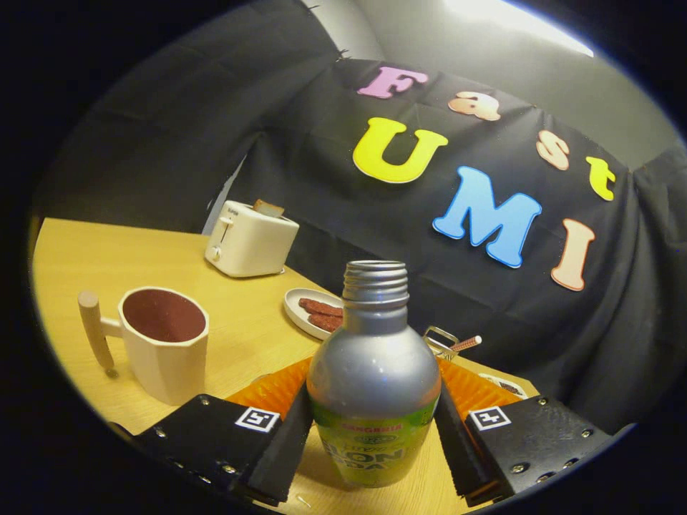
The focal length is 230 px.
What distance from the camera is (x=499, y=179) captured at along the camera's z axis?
2.050 ft

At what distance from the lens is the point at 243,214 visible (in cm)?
44.2

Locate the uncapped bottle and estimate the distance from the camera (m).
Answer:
[372, 379], 0.079 m

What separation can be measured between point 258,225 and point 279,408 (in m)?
0.433

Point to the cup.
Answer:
[162, 342]

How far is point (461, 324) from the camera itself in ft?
2.056

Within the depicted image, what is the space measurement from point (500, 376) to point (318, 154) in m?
1.033

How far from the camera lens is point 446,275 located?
654 mm

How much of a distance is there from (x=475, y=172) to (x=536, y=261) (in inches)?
15.60

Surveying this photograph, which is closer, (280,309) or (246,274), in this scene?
(280,309)

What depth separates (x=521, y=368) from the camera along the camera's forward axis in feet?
1.775

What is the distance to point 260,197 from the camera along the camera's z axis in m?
0.867

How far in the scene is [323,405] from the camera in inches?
3.32

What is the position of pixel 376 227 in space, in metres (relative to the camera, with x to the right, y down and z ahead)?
(0.101, -0.108, 0.726)

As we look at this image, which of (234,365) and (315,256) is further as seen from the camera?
(315,256)

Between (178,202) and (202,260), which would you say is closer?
(202,260)

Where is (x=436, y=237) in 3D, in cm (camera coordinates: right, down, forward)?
(28.2, -7.4, 67.1)

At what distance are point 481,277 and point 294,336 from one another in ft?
1.887

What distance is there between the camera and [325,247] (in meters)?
0.766
